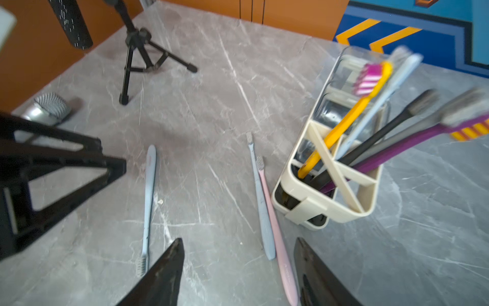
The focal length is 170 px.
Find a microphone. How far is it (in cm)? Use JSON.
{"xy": [68, 24], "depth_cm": 31.5}
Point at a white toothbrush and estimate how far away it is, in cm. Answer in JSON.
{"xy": [413, 61], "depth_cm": 11.5}
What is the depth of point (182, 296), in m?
0.213
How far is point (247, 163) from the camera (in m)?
0.294
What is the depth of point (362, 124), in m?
0.156
